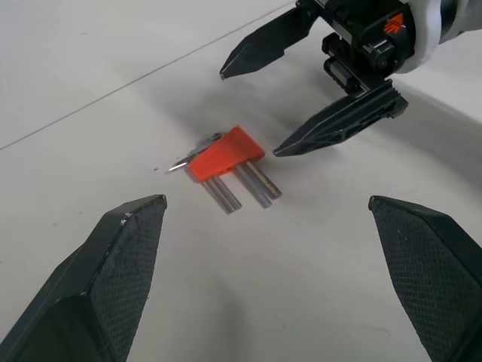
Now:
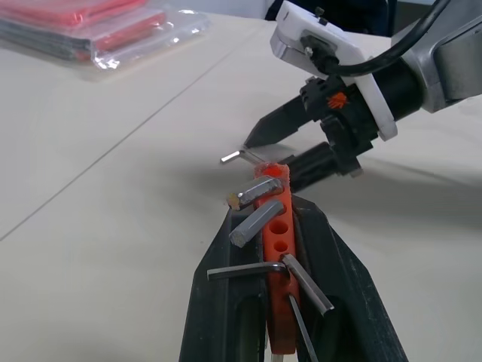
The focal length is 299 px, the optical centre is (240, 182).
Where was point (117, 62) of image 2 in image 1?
out of view
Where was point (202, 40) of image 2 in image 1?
out of view
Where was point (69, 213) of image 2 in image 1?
[198, 70]
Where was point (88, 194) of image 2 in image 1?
[213, 60]
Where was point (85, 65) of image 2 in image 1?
out of view
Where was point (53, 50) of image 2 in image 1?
out of view
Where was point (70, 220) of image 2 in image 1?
[198, 74]
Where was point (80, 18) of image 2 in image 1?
out of view
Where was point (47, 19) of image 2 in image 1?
out of view
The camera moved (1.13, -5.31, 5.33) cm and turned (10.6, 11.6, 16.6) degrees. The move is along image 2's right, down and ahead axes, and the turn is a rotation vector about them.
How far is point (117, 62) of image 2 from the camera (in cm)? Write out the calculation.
Same point in image 1: out of view, so can't triangulate
Estimated depth ≈ 39.1 cm
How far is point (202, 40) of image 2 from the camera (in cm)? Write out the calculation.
Same point in image 1: out of view, so can't triangulate
Estimated depth ≈ 51.1 cm
